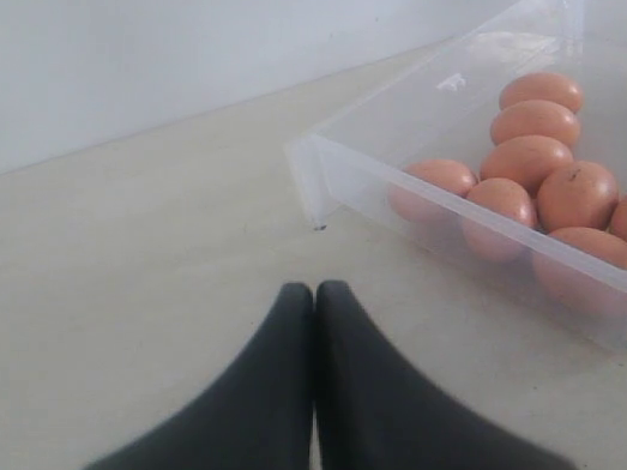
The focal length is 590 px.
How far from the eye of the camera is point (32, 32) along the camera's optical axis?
0.47m

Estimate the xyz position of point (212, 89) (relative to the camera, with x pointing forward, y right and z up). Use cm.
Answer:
(53.7, -9.3, 13.5)

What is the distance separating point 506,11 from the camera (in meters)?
0.41

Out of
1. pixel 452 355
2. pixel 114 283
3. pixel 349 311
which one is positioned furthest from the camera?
pixel 114 283

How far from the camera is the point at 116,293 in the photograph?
1.193ft

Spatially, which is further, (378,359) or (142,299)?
(142,299)

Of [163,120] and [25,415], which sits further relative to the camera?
[163,120]

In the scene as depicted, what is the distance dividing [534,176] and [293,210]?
0.15m

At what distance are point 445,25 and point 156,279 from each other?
366 mm

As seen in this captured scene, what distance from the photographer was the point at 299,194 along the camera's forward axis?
39.7 cm

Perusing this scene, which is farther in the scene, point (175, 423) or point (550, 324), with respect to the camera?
point (550, 324)

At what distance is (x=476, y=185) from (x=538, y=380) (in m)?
0.11

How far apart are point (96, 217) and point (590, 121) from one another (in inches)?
13.77

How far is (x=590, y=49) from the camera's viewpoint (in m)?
0.45

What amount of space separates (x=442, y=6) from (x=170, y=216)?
320 mm

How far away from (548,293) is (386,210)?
9.3 centimetres

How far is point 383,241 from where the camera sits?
34.2 cm

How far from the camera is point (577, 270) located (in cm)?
23.6

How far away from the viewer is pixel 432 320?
11.46 inches

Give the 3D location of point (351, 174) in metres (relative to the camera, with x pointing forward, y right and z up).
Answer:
(0.319, 0.021, 0.033)

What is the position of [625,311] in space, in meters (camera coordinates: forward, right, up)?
(0.237, 0.122, -0.030)

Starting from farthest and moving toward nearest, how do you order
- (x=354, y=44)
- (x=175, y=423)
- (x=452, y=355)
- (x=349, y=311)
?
(x=354, y=44)
(x=452, y=355)
(x=349, y=311)
(x=175, y=423)

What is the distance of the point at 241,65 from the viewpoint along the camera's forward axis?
529mm
